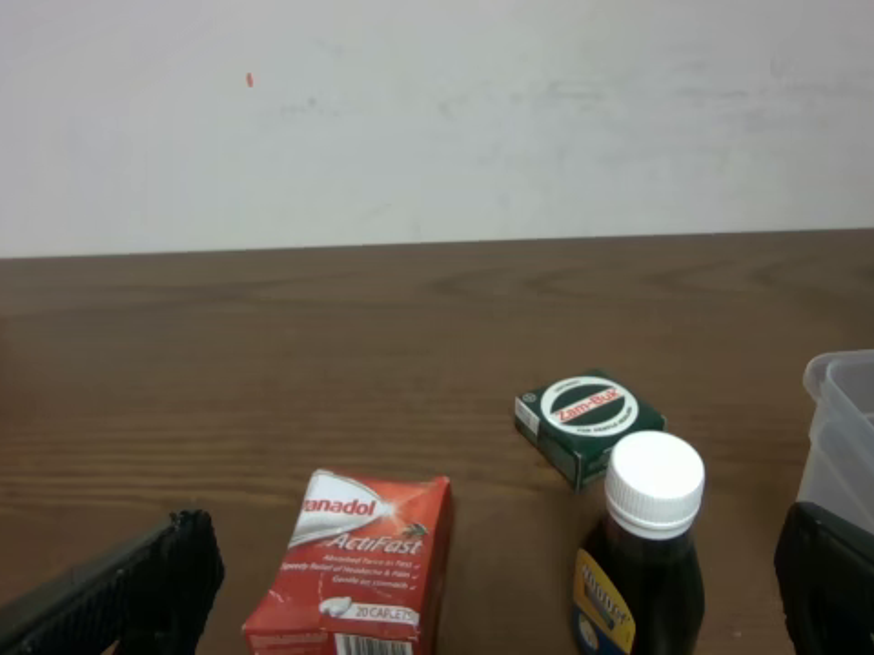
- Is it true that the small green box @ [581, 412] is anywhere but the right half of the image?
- no
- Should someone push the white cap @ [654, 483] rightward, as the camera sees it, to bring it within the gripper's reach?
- no
